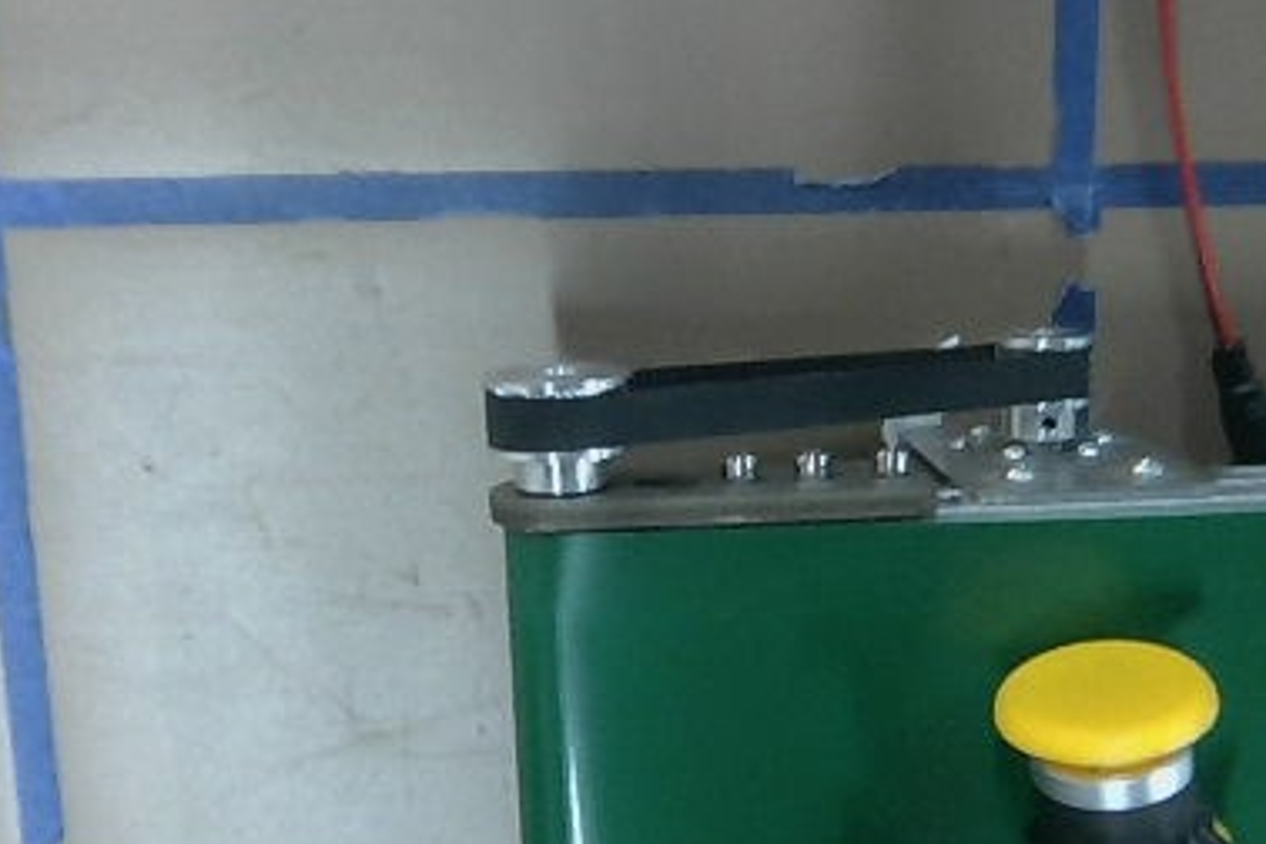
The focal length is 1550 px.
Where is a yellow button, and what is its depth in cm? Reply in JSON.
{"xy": [1086, 705], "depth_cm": 28.2}
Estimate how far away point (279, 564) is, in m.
0.351
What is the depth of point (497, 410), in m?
0.280
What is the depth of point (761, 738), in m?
0.291
